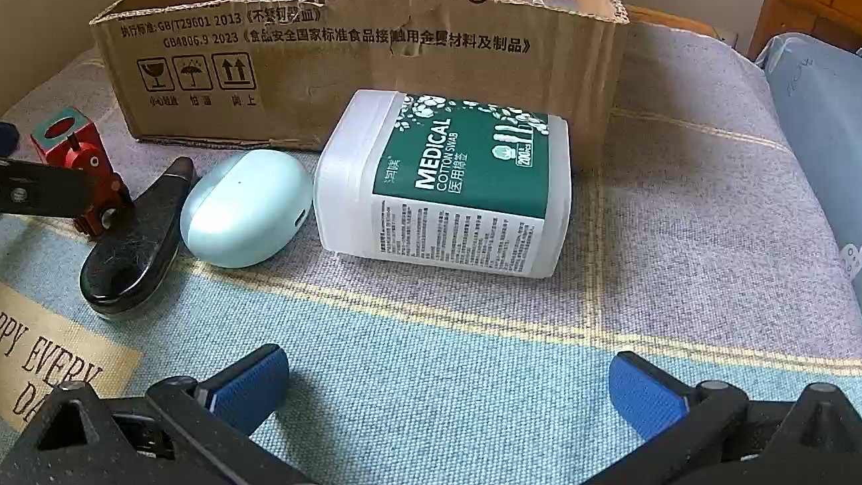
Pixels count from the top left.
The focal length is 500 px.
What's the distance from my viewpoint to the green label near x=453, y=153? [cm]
roughly 16.1 cm
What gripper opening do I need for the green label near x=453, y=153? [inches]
roughly 2.1 in
